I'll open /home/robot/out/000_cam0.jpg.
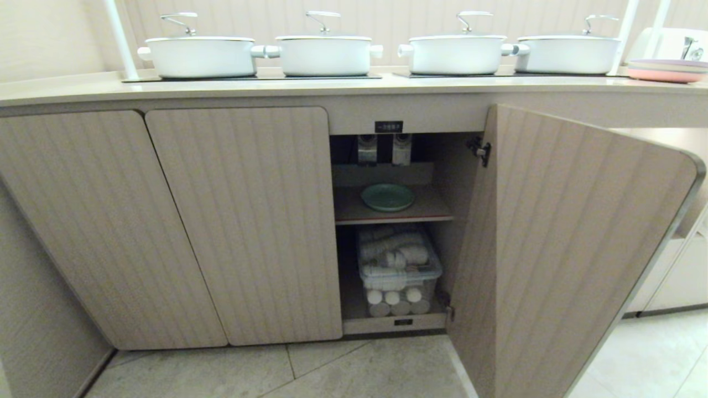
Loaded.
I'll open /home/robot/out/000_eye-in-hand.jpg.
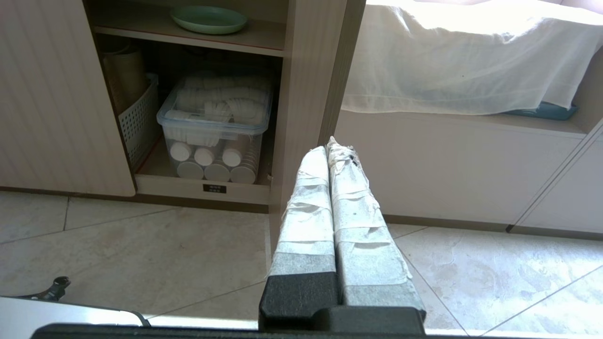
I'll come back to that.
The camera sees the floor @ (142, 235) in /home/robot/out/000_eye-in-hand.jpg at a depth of 86.9 centimeters.
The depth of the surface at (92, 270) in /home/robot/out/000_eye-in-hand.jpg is 76.6 centimeters.
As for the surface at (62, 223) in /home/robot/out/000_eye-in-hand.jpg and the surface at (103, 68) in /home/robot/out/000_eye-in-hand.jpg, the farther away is the surface at (62, 223) in /home/robot/out/000_eye-in-hand.jpg.
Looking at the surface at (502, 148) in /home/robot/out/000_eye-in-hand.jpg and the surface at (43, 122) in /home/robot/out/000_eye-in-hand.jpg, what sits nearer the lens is the surface at (43, 122) in /home/robot/out/000_eye-in-hand.jpg.
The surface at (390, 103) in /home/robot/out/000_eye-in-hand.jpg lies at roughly 79.1 centimeters from the camera.
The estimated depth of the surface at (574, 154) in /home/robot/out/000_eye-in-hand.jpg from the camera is 88.6 centimeters.
